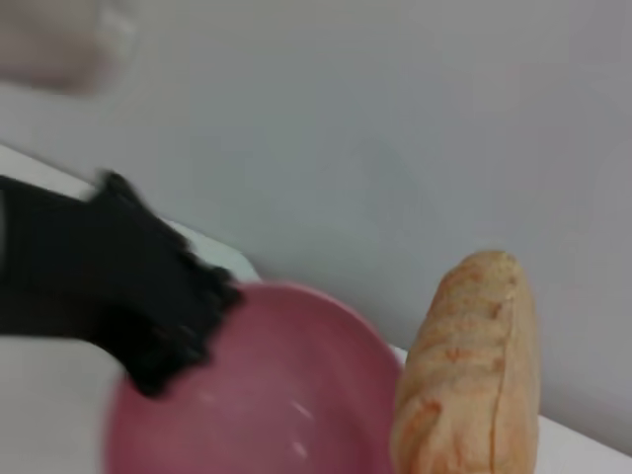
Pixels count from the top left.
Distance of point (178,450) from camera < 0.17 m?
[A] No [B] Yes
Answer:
[A]
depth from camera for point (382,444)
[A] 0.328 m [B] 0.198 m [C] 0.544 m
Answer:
[A]
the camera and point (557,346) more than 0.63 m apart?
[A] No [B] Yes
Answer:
[A]
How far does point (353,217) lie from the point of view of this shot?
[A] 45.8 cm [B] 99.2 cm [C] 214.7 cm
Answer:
[A]
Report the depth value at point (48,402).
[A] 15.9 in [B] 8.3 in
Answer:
[A]
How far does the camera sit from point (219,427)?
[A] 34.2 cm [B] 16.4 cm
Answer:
[A]
